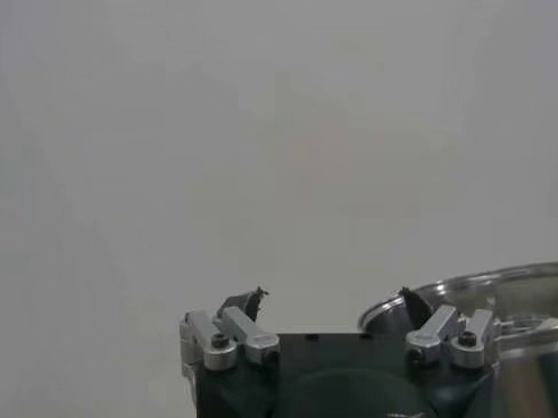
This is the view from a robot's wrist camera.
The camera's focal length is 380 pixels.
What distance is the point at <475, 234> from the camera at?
0.743 m.
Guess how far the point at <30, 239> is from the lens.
0.678 m.
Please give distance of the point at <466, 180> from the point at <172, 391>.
0.702 m.
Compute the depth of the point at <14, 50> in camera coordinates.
0.691 m.
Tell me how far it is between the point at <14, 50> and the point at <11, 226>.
0.304 m.
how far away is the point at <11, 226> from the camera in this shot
0.677 m.
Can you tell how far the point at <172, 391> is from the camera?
0.680 m.
